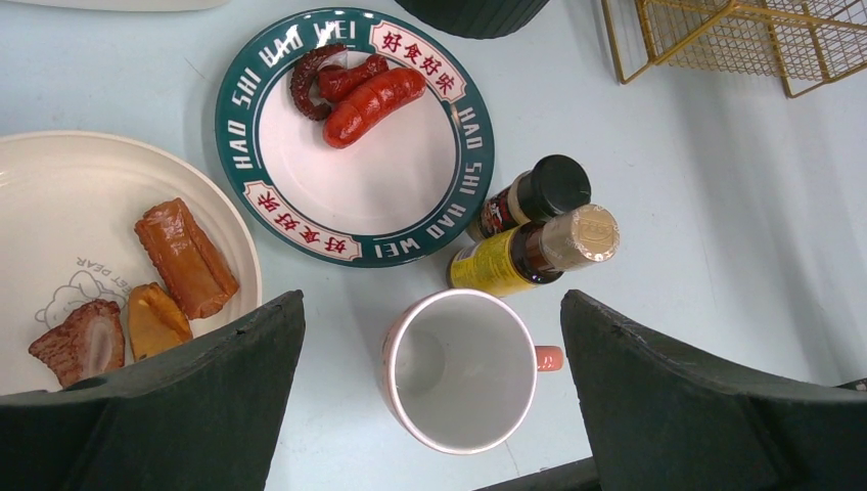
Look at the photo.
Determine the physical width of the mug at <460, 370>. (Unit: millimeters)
83

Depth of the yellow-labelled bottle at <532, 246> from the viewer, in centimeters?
23.2

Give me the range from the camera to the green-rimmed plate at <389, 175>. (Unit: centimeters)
33.4

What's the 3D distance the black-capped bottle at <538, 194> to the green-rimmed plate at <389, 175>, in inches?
4.9

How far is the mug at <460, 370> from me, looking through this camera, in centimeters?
29.2

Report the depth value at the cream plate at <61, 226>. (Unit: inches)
10.2

